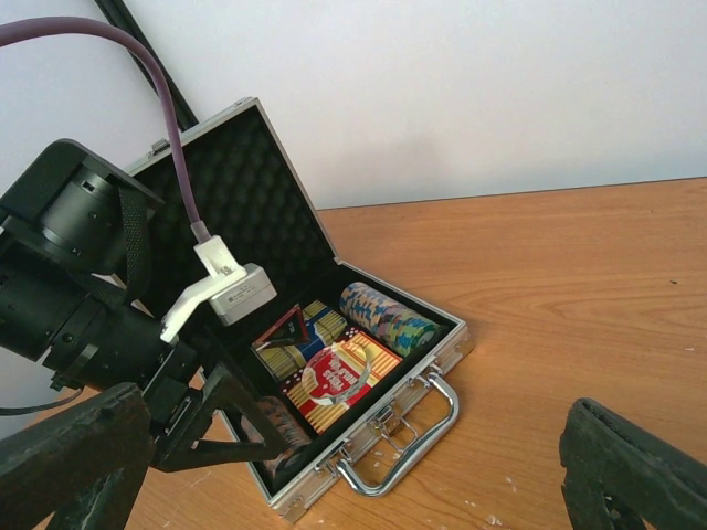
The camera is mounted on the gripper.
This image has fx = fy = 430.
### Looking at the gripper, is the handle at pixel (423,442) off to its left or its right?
Right

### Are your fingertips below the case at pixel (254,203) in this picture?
Yes

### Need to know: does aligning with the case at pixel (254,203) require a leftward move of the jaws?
Yes

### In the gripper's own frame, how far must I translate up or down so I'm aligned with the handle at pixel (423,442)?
19.0 cm down

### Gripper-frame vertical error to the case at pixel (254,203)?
8.1 cm down

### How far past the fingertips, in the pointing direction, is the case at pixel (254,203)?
35.5 cm

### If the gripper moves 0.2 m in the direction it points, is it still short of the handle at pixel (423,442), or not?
No

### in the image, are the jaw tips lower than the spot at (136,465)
No

